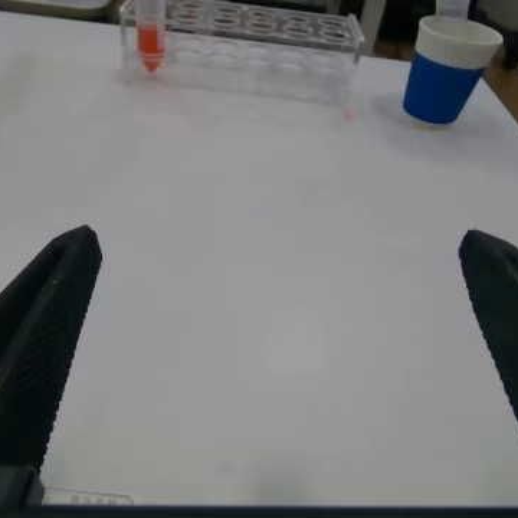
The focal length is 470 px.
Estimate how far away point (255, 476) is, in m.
0.22
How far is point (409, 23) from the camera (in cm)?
285.7
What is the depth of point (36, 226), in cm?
32.8
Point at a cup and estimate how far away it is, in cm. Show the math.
Position in the image: (458, 43)
Opposite edges: (412, 63), (478, 77)
Span in the image = sqrt((478 - 412)^2 + (77 - 63)^2) = 67 px
Real span: about 6.3 cm
Distance = focal length * real span / span in the image = 470 * 6.3 / 67 = 44.2 cm
